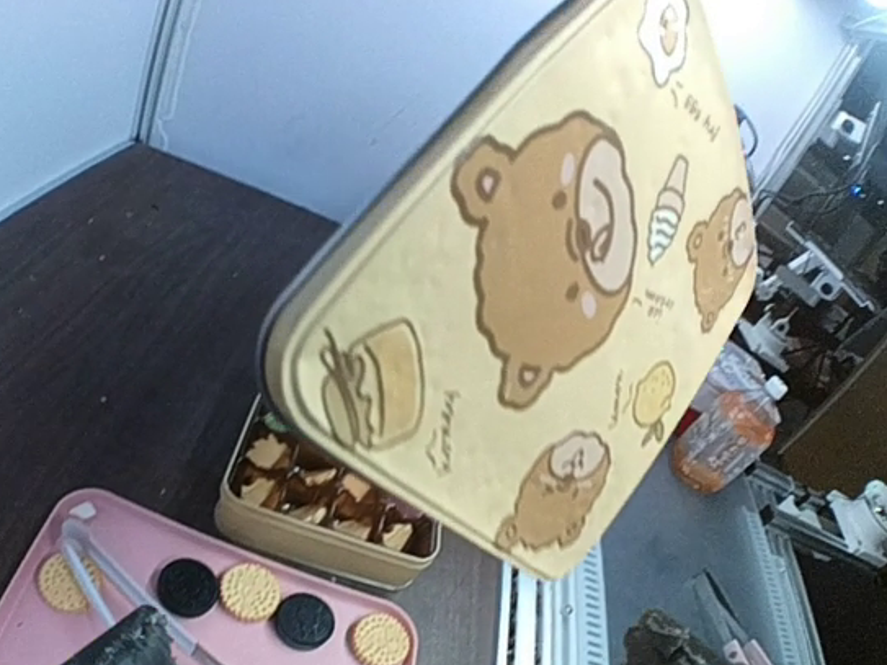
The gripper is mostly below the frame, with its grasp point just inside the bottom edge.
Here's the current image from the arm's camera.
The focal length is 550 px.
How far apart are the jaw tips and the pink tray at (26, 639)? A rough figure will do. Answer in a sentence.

That's about 35 centimeters.

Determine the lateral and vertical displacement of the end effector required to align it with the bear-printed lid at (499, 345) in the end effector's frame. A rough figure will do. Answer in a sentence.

It's 2 centimeters to the right and 4 centimeters up in the gripper's frame.

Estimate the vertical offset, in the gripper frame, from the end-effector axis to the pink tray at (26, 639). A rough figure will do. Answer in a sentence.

The gripper's vertical error to the pink tray at (26, 639), expressed in its own frame, is 21 centimeters down.

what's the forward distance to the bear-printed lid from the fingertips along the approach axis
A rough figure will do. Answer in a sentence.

That'd be 6 centimeters.

